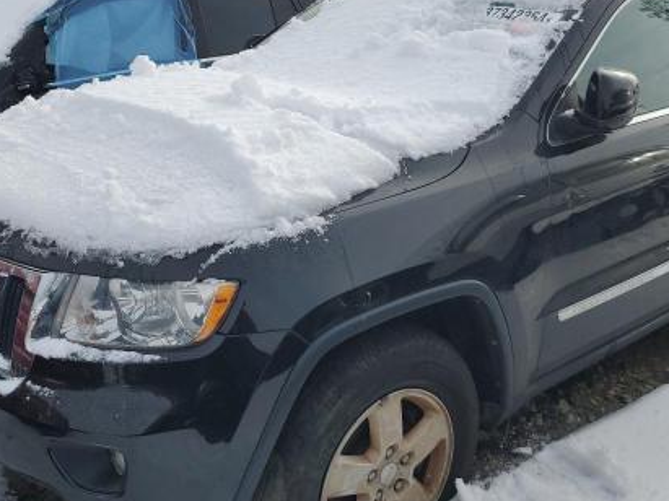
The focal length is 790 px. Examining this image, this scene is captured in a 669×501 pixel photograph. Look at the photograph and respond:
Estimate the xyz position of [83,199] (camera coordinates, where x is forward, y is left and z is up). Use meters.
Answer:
(2.11, 0.67, 0.14)

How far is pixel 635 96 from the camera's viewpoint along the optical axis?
262cm

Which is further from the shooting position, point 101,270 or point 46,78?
point 46,78

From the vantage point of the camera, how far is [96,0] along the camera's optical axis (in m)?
5.29

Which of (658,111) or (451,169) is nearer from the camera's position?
(451,169)

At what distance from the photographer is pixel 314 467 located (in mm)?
2139

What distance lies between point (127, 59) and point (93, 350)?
3.87 metres

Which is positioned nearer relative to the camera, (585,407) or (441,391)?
(441,391)

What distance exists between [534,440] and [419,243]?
134 cm

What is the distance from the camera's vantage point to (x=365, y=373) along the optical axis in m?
2.19

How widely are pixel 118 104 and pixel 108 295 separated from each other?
95 cm

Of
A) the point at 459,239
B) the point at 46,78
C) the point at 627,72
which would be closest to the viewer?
the point at 459,239

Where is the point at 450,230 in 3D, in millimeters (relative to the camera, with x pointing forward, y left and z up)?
(2280, -336, 59)

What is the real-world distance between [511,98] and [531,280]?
607 millimetres

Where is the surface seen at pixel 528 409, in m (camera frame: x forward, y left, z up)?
(3.37, -0.83, -0.68)

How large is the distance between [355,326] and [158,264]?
0.54 metres

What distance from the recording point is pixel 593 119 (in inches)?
102

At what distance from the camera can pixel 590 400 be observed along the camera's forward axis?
347 centimetres

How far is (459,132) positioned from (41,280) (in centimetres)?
128

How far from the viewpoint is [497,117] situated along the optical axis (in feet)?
8.27

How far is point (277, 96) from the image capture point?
2781mm

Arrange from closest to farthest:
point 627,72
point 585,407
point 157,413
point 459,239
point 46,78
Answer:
1. point 157,413
2. point 459,239
3. point 627,72
4. point 585,407
5. point 46,78

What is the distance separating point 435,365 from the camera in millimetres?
2356
